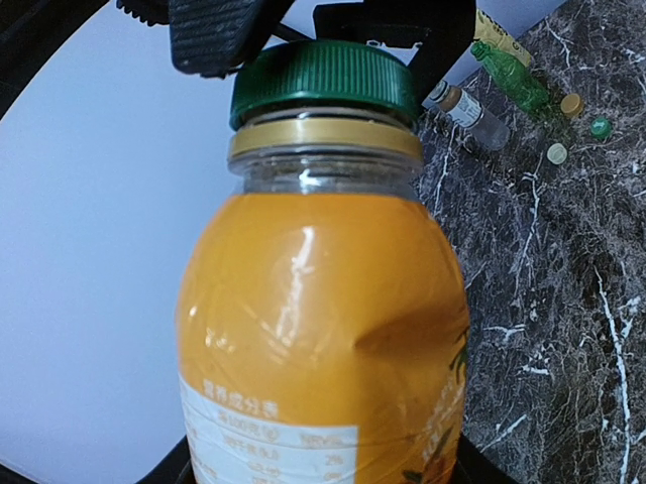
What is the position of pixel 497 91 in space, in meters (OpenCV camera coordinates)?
(0.379, -0.317, 0.604)

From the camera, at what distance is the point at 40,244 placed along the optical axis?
500 millimetres

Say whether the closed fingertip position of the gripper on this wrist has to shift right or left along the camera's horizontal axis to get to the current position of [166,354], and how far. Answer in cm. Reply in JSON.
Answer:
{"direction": "left", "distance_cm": 26.7}

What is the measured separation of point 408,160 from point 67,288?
0.648 meters

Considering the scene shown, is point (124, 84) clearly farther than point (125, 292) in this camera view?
Yes

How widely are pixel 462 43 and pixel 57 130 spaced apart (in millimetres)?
753

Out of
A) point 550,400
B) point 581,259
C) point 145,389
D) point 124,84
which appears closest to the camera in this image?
point 550,400

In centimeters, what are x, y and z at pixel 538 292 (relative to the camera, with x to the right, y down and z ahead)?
(28.2, 6.2, 37.1)

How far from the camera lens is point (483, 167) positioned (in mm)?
568

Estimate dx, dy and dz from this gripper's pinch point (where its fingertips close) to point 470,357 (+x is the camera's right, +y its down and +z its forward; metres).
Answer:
(0.215, 0.105, 0.339)

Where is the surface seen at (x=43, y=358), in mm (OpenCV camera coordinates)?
(-477, 203, 457)

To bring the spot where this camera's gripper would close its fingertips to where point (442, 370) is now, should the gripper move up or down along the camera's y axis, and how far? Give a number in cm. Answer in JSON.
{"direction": "up", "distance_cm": 3.2}

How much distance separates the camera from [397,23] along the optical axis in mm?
112

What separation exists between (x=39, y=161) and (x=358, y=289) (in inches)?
29.49

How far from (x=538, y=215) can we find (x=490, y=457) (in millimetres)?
449

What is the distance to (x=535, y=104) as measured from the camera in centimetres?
46.1

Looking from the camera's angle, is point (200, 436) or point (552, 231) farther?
point (552, 231)

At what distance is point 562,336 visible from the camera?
0.313 meters

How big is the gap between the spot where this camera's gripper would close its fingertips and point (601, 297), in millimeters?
363

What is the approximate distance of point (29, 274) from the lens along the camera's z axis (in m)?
0.479

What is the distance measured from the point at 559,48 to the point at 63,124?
0.981 m

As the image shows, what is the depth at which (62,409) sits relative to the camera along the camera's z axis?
0.448 m

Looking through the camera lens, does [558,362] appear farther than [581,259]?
No

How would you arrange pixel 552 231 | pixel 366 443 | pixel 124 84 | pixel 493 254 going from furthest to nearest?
pixel 124 84
pixel 493 254
pixel 552 231
pixel 366 443

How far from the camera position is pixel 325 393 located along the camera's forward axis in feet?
0.142

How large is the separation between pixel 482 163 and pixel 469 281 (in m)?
0.231

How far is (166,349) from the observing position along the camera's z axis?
0.559 meters
